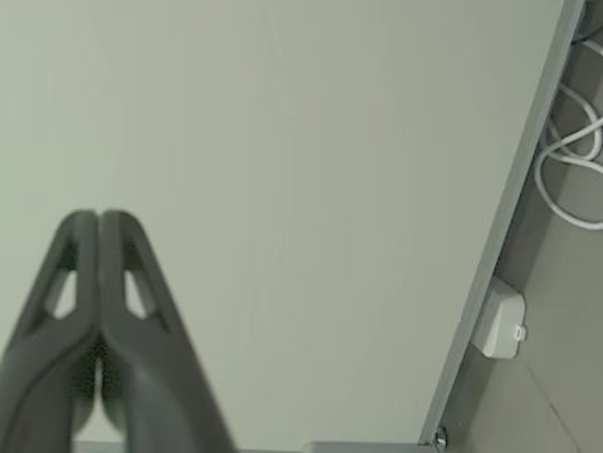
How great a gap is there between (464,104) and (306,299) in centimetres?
29.7

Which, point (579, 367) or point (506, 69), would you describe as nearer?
point (506, 69)

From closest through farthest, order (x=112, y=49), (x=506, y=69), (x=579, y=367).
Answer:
(x=112, y=49) → (x=506, y=69) → (x=579, y=367)

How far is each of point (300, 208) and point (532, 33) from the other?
30.0 centimetres

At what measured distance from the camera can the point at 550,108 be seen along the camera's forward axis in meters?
0.905

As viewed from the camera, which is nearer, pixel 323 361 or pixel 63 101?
pixel 63 101

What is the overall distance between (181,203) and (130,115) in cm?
12.6

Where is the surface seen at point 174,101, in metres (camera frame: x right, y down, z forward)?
(-0.135, -0.136, 0.715)

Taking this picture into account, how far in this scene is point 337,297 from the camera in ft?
2.964

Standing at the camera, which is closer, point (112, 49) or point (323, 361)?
point (112, 49)

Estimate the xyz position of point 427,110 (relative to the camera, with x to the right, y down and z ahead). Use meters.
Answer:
(0.131, -0.128, 0.789)

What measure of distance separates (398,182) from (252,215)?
0.558ft

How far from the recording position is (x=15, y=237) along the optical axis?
0.756m

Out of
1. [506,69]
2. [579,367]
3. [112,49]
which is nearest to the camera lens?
[112,49]

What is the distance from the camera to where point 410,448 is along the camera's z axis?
1.074 meters

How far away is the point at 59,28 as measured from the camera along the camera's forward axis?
0.644m

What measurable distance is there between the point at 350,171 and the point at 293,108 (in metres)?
0.107

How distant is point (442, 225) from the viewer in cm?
87.4

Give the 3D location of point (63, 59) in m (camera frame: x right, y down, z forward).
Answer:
(-0.244, -0.176, 0.661)

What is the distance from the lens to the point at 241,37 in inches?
27.38

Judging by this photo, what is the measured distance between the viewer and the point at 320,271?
0.877 meters

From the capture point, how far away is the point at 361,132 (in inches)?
30.86

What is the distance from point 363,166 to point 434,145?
0.080 metres
